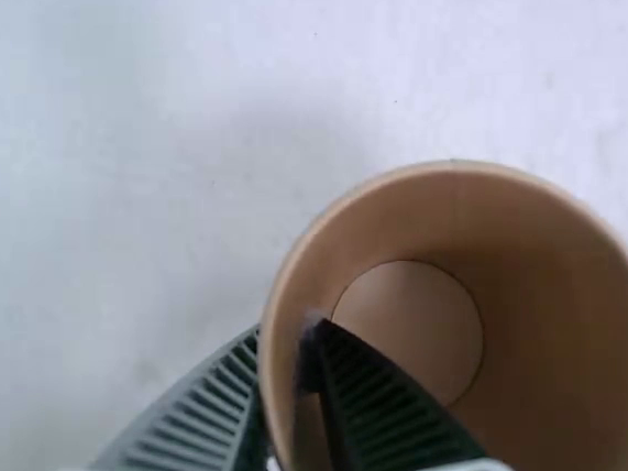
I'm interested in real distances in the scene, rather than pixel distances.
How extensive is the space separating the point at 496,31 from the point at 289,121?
0.248 feet

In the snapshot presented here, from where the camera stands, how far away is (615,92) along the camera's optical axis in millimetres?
159

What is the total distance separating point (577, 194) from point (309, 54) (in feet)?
0.33

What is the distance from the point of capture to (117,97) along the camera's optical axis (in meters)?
0.18

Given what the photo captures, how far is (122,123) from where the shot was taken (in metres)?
0.18

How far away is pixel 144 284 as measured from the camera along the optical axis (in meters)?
0.17

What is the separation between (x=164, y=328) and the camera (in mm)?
173

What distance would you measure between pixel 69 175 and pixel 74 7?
0.208 ft

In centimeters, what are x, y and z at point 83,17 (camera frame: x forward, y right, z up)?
(18.6, -8.5, 8.1)

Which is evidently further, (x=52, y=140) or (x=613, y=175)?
(x=52, y=140)

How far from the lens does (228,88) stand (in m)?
0.18

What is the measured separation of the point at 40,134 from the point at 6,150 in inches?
0.56

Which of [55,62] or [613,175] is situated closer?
[613,175]

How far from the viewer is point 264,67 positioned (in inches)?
6.90

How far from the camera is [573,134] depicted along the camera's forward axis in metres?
0.16

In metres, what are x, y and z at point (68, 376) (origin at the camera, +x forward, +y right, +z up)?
(0.176, -0.085, -0.049)

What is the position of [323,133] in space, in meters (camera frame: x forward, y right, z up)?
(0.171, 0.003, 0.035)

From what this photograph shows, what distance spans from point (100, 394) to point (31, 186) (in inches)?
3.10

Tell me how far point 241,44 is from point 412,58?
6.1 cm

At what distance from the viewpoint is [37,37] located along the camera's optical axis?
188 mm
